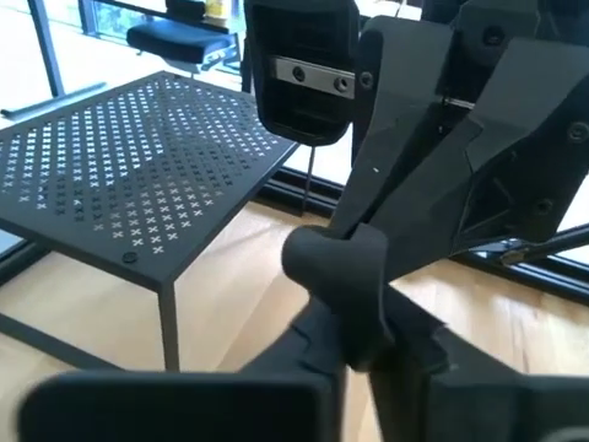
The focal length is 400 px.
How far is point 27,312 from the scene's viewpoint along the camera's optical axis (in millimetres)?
395

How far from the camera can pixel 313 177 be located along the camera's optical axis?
25.08 inches

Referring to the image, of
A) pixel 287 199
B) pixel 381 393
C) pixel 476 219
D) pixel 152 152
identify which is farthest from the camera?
pixel 287 199

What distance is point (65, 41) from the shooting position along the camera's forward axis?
11.334 feet

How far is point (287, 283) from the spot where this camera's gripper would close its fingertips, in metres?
0.367

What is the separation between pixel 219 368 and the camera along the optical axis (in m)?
0.371

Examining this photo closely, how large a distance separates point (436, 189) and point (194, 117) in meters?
0.393

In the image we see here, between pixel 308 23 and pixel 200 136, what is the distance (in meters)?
0.270

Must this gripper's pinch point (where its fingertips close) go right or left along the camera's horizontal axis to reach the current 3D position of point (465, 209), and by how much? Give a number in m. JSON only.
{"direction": "right", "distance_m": 0.027}

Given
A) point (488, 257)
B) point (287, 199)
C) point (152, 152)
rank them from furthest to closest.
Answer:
point (287, 199)
point (488, 257)
point (152, 152)

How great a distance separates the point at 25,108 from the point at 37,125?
8.790 feet

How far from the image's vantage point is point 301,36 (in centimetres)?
15.9

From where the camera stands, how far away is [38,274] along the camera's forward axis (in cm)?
43.4

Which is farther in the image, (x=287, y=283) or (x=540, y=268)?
(x=540, y=268)

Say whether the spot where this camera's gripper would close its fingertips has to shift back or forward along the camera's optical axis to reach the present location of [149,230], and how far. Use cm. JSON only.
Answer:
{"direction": "forward", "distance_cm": 17.4}

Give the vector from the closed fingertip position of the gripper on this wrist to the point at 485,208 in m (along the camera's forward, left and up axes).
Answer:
(0.004, -0.040, 0.024)

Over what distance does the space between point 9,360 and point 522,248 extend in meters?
0.570

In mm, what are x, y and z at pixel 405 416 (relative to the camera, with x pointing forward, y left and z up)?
(66, -19, -33)

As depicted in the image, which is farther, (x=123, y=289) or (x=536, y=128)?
(x=123, y=289)

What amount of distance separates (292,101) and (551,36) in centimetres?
10.2

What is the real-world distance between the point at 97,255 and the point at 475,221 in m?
0.231

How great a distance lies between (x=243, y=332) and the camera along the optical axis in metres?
0.408

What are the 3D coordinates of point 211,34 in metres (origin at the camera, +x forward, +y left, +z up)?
(2.147, 0.440, 0.994)

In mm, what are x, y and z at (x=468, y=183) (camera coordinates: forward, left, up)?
(90, -40, 9)

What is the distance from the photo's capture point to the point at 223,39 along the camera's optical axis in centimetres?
215.9

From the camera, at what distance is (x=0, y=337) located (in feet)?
1.219

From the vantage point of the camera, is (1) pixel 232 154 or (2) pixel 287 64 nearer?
(2) pixel 287 64
